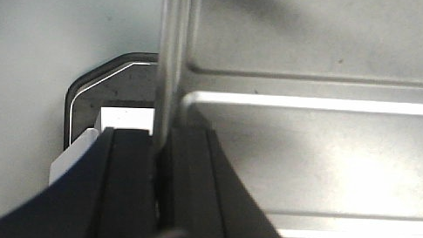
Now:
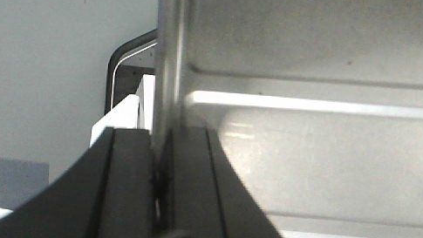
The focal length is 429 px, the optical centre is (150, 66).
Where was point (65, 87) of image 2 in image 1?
[12, 135]
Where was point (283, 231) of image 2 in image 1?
out of view
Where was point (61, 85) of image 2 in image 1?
[7, 134]
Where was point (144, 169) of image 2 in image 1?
on the gripper
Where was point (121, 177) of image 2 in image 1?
on the gripper
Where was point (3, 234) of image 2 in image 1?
on the gripper
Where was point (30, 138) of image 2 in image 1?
out of view
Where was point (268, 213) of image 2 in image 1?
out of view
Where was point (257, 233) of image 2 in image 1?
on the gripper
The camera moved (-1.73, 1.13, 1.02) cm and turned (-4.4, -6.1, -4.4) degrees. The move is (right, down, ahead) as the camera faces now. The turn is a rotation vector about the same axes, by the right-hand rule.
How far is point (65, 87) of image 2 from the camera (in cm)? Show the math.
Match in image 1: (12, 135)
Lens distortion: small
With the camera's turn undone = (12, 135) rotated by (4.4, 6.1, 4.4) degrees = (58, 91)
Parallax in x = 58 - 65 = -7 px, too small to triangulate
Depth by eye ≈ 100.4 cm
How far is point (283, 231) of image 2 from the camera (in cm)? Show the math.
Match in image 1: out of view, so can't triangulate
Depth by eye ≈ 16.7 cm
